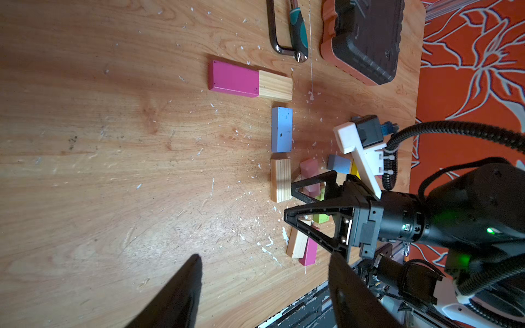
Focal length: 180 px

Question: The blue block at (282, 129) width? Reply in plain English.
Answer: A gripper closing on the blue block at (282, 129) needs an opening of about 1.2 inches.

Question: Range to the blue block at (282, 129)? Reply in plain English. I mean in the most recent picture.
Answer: The depth of the blue block at (282, 129) is 10.3 inches.

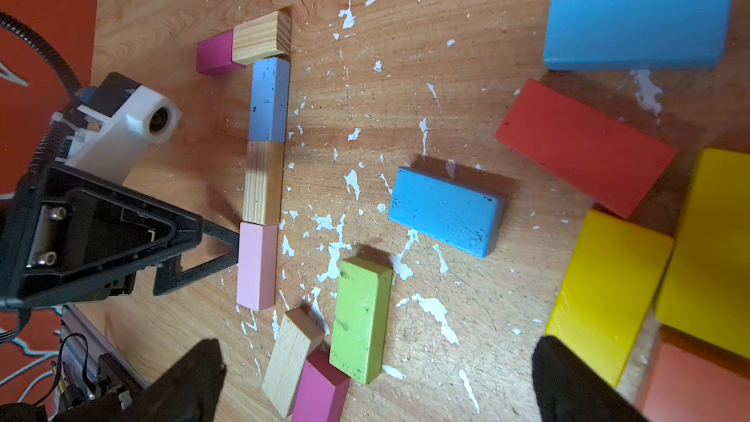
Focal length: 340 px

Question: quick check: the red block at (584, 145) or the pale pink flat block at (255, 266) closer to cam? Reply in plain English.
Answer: Looking at the red block at (584, 145) and the pale pink flat block at (255, 266), what sits nearer the lens is the red block.

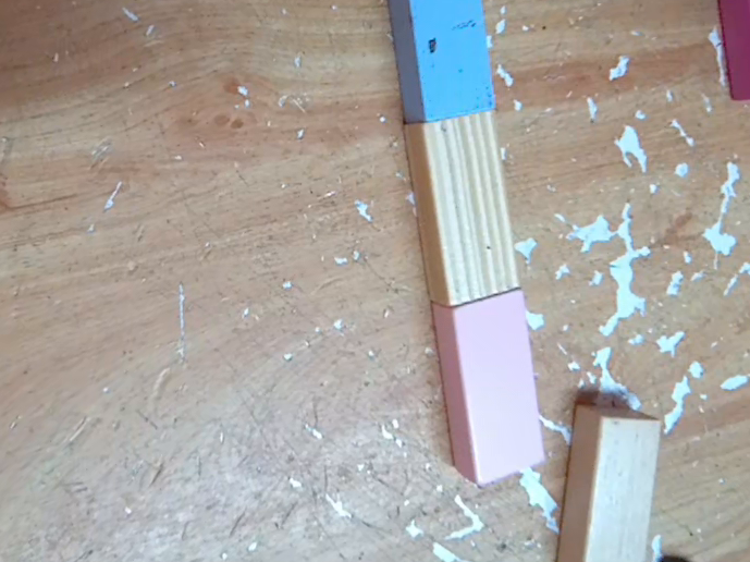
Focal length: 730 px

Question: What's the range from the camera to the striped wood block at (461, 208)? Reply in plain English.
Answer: From the lens, the striped wood block at (461, 208) is about 9.9 inches away.

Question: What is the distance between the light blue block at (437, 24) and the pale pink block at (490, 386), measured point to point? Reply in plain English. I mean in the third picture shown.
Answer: The light blue block at (437, 24) and the pale pink block at (490, 386) are 4.7 inches apart.

